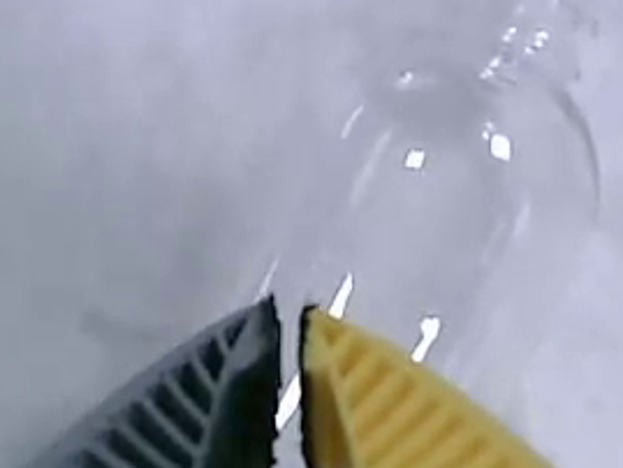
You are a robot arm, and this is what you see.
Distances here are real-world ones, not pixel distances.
Question: What's the straight distance from the point at (536, 56) over to the point at (19, 22)? No need to be exact.
Answer: 90 millimetres

Question: Which sits closer to the camera, the point at (485, 401) or the point at (323, 459), in this frame?
Answer: The point at (323, 459)

Question: Estimate depth: the point at (19, 22). No need to be exact.
Answer: 185 millimetres

Question: How far does the point at (589, 376) lie from the point of view of this shot? No need to be exact.
Answer: 162 millimetres

Question: How much distance separates the camera from the point at (621, 445)? No need to be exact.
Answer: 160 millimetres

Question: Work out how far the point at (66, 246) is from the camera's viewpoint. No need to be exact.
Answer: 177 millimetres

Question: What's the z-distance of the point at (536, 56) from the camera? No need to be exact.
Answer: 171 millimetres

